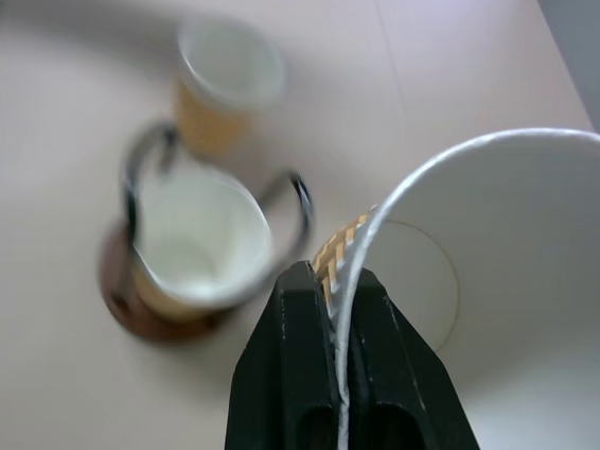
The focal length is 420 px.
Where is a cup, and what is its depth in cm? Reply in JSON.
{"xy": [231, 75], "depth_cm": 31.9}
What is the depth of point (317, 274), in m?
0.083
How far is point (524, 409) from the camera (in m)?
0.124
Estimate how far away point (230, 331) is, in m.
0.300
